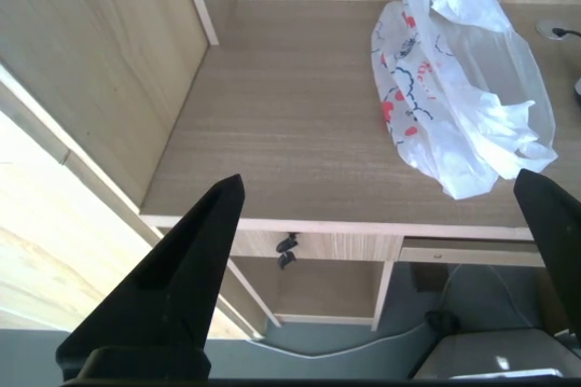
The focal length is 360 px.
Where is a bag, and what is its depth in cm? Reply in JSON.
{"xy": [464, 95], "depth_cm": 34.8}
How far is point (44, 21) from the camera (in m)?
0.288
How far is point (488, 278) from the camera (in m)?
1.083
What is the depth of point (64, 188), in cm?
34.8
